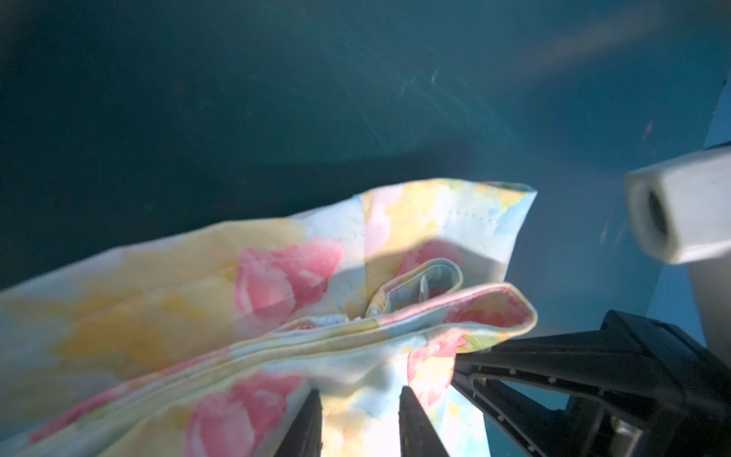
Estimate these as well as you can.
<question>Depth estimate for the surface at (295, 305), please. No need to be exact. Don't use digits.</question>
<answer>eighty-six millimetres</answer>
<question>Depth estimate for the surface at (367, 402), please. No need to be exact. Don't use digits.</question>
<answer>ninety-seven millimetres</answer>
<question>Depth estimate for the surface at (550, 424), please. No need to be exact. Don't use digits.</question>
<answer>one hundred fifteen millimetres</answer>
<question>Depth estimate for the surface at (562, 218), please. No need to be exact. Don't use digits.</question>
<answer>one hundred eighty-three millimetres</answer>
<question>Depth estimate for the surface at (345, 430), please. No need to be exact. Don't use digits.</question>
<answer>ninety-six millimetres</answer>
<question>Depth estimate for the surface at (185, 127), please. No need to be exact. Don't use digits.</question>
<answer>sixty-four millimetres</answer>
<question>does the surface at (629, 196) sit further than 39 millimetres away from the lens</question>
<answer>yes</answer>
